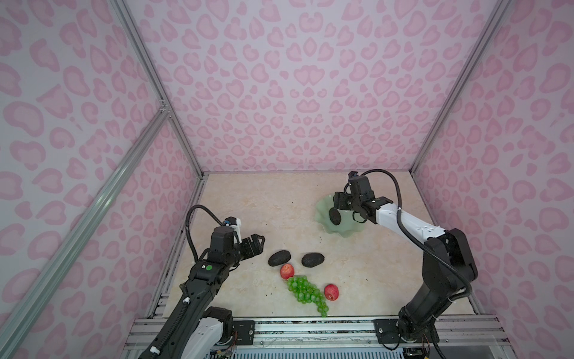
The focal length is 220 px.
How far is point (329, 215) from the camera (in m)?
1.035
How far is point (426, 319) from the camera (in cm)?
61.8
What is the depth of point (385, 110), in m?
0.999
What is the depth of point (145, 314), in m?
0.836
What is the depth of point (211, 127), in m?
1.060
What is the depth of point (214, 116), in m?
1.014
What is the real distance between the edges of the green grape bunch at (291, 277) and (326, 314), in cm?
17.2
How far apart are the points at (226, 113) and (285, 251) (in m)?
0.658
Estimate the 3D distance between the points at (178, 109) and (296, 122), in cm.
52.2
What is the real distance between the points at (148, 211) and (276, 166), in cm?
64.0
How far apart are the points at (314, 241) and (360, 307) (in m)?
0.301
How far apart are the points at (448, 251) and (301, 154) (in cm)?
80.6
